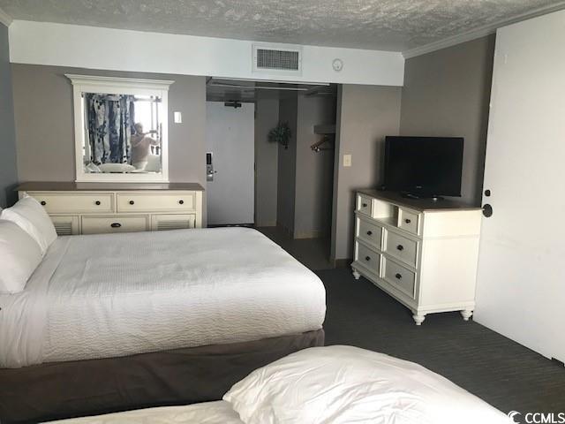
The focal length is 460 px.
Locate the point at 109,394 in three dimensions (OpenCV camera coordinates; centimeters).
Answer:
(-83, 87, 217)

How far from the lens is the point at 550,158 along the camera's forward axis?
3.09m

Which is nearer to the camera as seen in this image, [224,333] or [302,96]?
[224,333]

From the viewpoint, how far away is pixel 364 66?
4.91m

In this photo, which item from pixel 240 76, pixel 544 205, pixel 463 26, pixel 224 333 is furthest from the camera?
pixel 240 76

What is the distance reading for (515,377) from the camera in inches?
113

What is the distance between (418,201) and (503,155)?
0.80 metres

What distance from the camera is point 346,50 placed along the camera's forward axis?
482 cm

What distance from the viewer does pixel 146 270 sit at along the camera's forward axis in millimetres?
2488

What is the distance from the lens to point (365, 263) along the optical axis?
4.65 m

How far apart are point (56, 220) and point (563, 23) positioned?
4.09 m

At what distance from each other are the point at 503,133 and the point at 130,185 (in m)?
3.26

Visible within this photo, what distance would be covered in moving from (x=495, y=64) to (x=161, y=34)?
2.93m

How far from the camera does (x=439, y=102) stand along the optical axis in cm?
438

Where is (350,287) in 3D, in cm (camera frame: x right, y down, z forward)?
(68, 75, 456)

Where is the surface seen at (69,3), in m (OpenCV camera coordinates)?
(-1.60, -1.56, 3.42)

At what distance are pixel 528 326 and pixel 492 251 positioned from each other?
2.03ft

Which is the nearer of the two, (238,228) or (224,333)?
(224,333)

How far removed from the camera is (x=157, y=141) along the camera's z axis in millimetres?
4543

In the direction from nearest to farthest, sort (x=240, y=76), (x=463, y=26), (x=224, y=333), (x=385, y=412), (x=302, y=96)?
(x=385, y=412)
(x=224, y=333)
(x=463, y=26)
(x=240, y=76)
(x=302, y=96)

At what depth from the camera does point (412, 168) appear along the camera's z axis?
13.9ft

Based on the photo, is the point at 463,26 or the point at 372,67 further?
the point at 372,67

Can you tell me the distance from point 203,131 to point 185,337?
9.17ft
